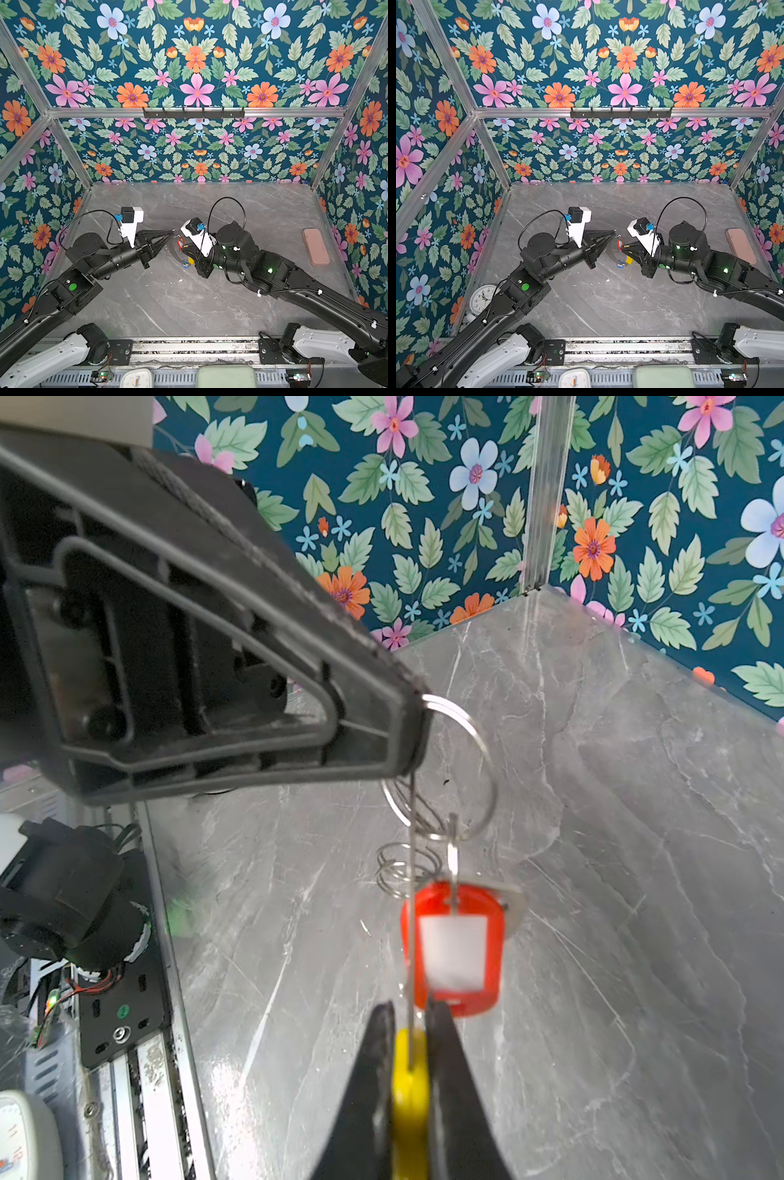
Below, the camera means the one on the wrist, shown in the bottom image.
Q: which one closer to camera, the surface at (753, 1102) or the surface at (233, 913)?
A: The surface at (753, 1102).
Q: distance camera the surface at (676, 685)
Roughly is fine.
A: Approximately 58 cm.
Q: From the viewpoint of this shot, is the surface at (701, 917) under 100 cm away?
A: Yes.
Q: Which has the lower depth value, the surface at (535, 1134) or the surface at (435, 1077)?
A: The surface at (435, 1077).
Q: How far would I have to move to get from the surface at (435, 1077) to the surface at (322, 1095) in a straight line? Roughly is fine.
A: Approximately 34 cm.
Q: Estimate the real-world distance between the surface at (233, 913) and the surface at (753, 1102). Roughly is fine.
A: Approximately 45 cm.
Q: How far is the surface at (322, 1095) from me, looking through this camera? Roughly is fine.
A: Approximately 35 cm.
